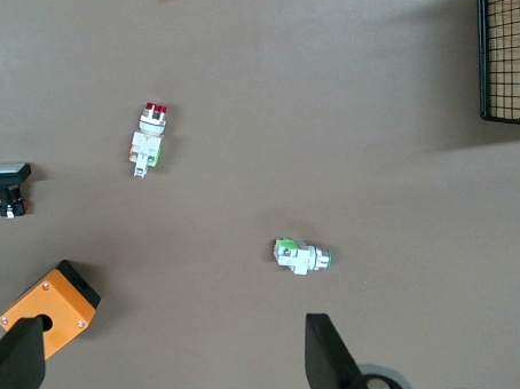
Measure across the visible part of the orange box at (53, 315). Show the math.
Actual size ~ 7.4 cm
Endpoints: (30, 288), (74, 338)
Apparent size = sqrt((74 - 30)**2 + (338 - 288)**2) = 67 px
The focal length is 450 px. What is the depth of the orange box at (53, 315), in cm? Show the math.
Depth = focal length * actual size / apparent size = 450 * 7.4 / 67 = 49.7 cm
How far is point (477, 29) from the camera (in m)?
0.50
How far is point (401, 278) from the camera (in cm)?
55.2
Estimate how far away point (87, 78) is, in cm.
51.2
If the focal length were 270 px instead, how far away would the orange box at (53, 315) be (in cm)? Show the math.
Depth = focal length * actual size / apparent size = 270 * 7.4 / 67 = 29.8 cm
